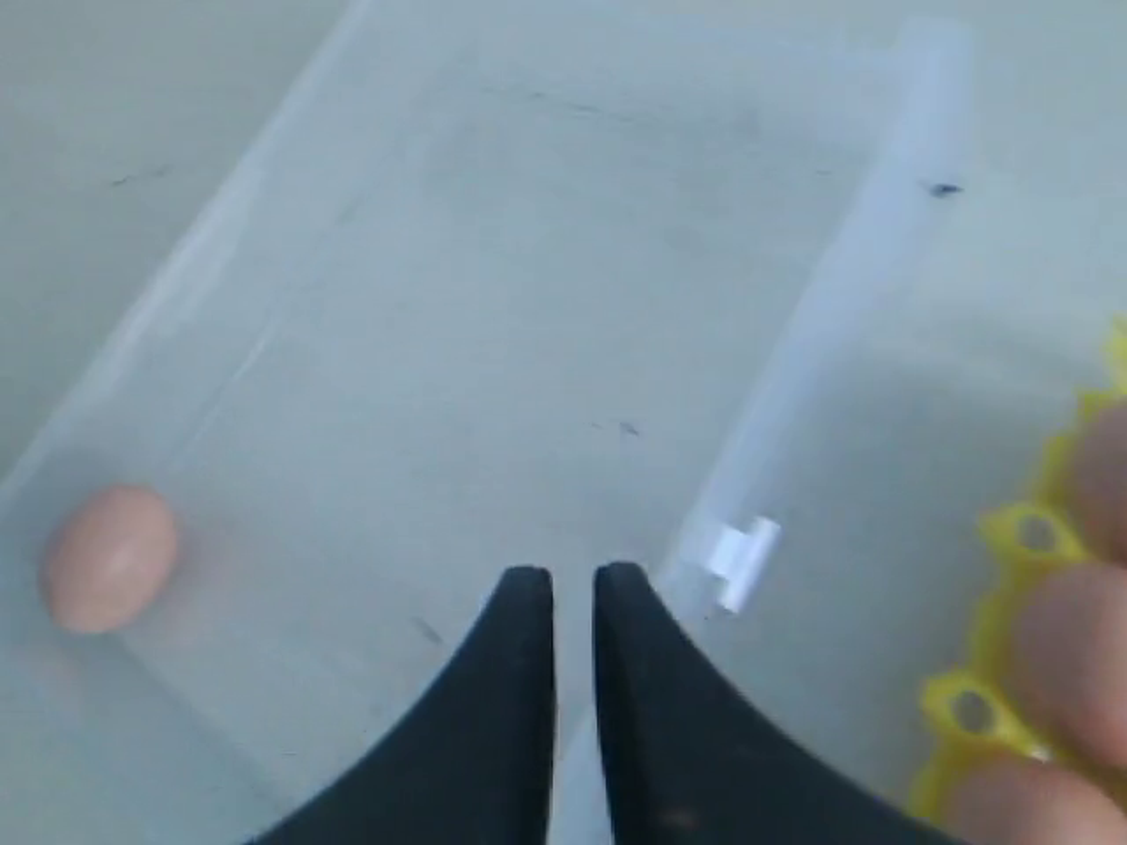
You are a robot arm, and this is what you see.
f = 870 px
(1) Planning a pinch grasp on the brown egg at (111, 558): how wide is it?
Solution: 5.6 cm
